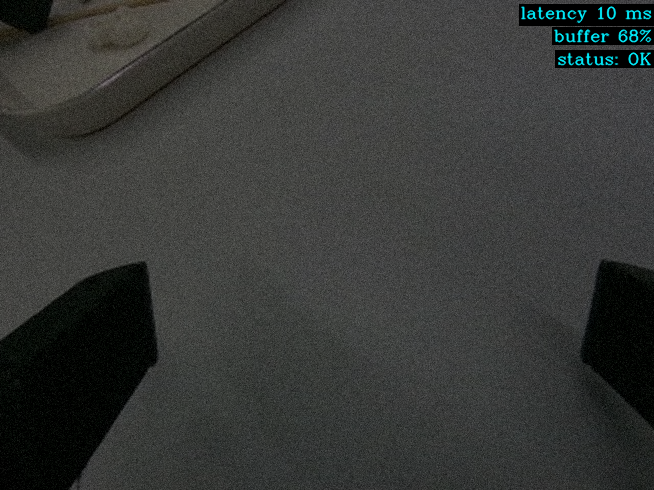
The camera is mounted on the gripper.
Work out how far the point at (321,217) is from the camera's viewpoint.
around 131 mm

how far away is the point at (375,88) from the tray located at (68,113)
around 107 mm

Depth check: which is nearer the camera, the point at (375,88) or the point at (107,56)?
the point at (375,88)

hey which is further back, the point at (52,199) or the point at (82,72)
the point at (82,72)

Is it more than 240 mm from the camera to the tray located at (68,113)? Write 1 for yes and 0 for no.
0

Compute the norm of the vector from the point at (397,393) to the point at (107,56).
around 183 mm

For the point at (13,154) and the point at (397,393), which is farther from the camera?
the point at (13,154)

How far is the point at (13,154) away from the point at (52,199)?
around 35 mm

